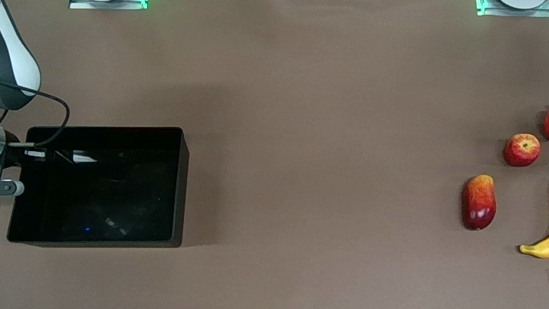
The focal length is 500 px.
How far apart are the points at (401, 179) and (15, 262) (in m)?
0.84
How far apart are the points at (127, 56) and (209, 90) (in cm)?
22.2
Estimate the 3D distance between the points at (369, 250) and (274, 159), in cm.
29.0
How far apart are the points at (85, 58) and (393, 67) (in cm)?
74.0
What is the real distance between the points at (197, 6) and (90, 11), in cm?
26.7
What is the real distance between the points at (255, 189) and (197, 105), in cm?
25.0
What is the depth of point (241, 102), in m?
1.18
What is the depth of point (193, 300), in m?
1.03
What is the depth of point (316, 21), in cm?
122.9
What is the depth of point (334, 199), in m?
1.10
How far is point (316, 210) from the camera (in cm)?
108.9
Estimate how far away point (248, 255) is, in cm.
105.9
